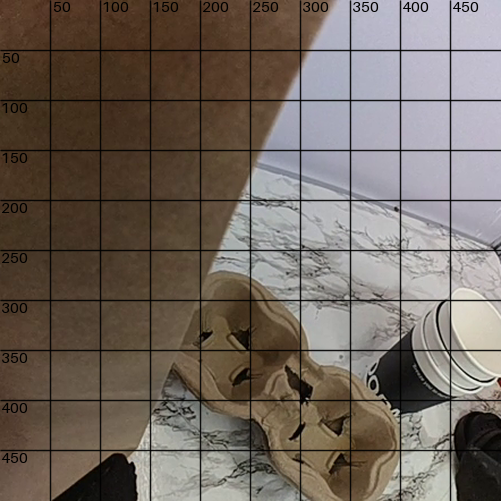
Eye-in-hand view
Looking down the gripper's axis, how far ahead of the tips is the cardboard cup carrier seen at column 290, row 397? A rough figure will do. Approximately 15 centimetres.
